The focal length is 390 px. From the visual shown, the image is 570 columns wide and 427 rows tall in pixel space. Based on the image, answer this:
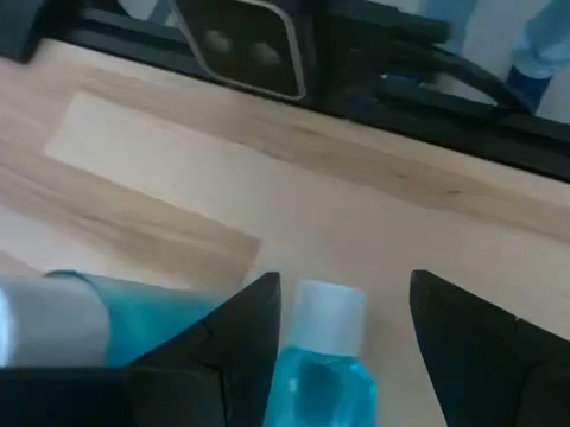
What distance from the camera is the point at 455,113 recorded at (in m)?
0.143

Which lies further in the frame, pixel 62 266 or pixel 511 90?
pixel 62 266

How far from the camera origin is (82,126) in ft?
0.608

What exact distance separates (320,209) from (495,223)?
0.063 metres

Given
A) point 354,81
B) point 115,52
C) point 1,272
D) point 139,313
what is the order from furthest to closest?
1. point 115,52
2. point 1,272
3. point 354,81
4. point 139,313

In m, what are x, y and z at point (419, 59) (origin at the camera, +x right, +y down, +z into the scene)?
(0.049, -0.056, 0.136)

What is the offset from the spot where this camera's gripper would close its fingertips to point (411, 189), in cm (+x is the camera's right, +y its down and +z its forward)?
(2.8, -2.9, 3.2)

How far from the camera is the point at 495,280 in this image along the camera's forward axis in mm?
124

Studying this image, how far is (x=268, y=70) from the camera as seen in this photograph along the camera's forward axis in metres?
0.141

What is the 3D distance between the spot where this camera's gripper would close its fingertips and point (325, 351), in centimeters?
2.0

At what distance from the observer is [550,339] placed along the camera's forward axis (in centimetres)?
6.2

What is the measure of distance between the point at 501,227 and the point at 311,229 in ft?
0.221

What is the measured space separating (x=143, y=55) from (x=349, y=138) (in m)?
0.110

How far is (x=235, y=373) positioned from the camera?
0.064 metres

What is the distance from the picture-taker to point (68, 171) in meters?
0.180

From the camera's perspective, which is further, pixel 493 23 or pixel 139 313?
pixel 493 23

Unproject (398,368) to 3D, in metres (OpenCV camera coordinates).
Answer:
(0.038, 0.051, 0.124)

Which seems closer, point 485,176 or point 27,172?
point 485,176

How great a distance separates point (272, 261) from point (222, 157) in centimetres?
5.0

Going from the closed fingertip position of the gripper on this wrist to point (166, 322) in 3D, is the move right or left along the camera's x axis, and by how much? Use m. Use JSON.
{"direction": "left", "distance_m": 0.043}

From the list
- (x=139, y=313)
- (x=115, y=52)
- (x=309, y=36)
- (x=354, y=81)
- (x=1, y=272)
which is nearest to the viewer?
(x=139, y=313)

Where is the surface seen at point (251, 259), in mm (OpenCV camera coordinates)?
(-12, 17, 147)

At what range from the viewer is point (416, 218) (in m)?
0.136

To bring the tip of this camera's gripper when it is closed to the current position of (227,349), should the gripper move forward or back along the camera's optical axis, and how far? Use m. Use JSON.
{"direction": "back", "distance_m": 0.045}

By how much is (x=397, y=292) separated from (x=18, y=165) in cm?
17.9

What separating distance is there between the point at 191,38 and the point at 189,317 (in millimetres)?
99

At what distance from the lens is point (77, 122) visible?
7.35 inches
